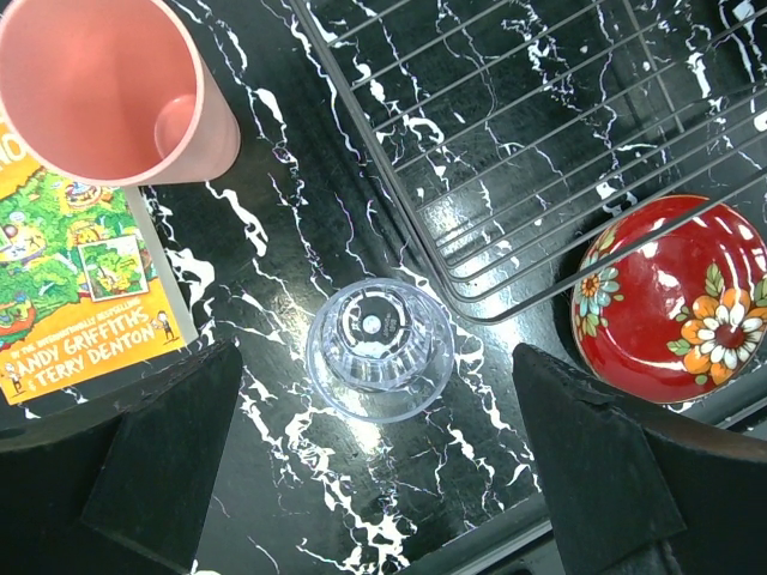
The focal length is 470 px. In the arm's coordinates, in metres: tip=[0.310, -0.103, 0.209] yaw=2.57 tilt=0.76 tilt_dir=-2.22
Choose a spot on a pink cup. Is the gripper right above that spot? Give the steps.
Pink cup: at (102, 84)
Going straight down, the gripper lands at: (363, 289)
Error right in the picture ≈ -0.146 m
Error up in the picture ≈ 0.120 m
Picture right, in the arm's axes = (cos(yaw), sin(yaw)) = (cos(2.57), sin(2.57)) = (-0.841, 0.541)
Picture up, in the arm's axes = (-sin(yaw), cos(yaw)) = (-0.541, -0.841)
Move = error right × picture right + error up × picture up = -0.146 × (-0.841, 0.541) + 0.120 × (-0.541, -0.841) = (0.058, -0.180) m
New position = tip + move = (0.310, -0.103) + (0.058, -0.180) = (0.368, -0.283) m
Distance to move = √(0.058² + (-0.180)²) = 0.189 m
Lined up (within 0.02 m)? 0.189 ≥ 0.02, so no
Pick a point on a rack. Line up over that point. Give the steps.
Rack: at (527, 132)
Going straight down, the gripper lands at: (363, 289)
Error right in the picture ≈ 0.119 m
Error up in the picture ≈ 0.116 m
Picture right, in the arm's axes = (cos(yaw), sin(yaw)) = (cos(2.57), sin(2.57)) = (-0.841, 0.541)
Picture up, in the arm's axes = (-sin(yaw), cos(yaw)) = (-0.541, -0.841)
Move = error right × picture right + error up × picture up = 0.119 × (-0.841, 0.541) + 0.116 × (-0.541, -0.841) = (-0.163, -0.033) m
New position = tip + move = (0.310, -0.103) + (-0.163, -0.033) = (0.147, -0.136) m
Distance to move = √((-0.163)² + (-0.033)²) = 0.166 m
Lined up before moving (within 0.02 m)? 0.166 ≥ 0.02, so no
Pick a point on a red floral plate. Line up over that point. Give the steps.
Red floral plate: at (677, 300)
Going straight down, the gripper lands at: (363, 289)
Error right in the picture ≈ 0.242 m
Error up in the picture ≈ -0.006 m
Picture right, in the arm's axes = (cos(yaw), sin(yaw)) = (cos(2.57), sin(2.57)) = (-0.841, 0.541)
Picture up, in the arm's axes = (-sin(yaw), cos(yaw)) = (-0.541, -0.841)
Move = error right × picture right + error up × picture up = 0.242 × (-0.841, 0.541) + (-0.006) × (-0.541, -0.841) = (-0.200, 0.136) m
New position = tip + move = (0.310, -0.103) + (-0.200, 0.136) = (0.110, 0.033) m
Distance to move = √((-0.200)² + 0.136²) = 0.242 m
Lined up before moving (within 0.02 m)? 0.242 ≥ 0.02, so no
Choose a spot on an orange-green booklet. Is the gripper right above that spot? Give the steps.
Orange-green booklet: at (72, 288)
Going straight down, the gripper lands at: (363, 289)
Error right in the picture ≈ -0.195 m
Error up in the picture ≈ 0.003 m
Picture right, in the arm's axes = (cos(yaw), sin(yaw)) = (cos(2.57), sin(2.57)) = (-0.841, 0.541)
Picture up, in the arm's axes = (-sin(yaw), cos(yaw)) = (-0.541, -0.841)
Move = error right × picture right + error up × picture up = -0.195 × (-0.841, 0.541) + 0.003 × (-0.541, -0.841) = (0.162, -0.108) m
New position = tip + move = (0.310, -0.103) + (0.162, -0.108) = (0.472, -0.211) m
Distance to move = √(0.162² + (-0.108)²) = 0.195 m
Lined up (within 0.02 m)? 0.195 ≥ 0.02, so no
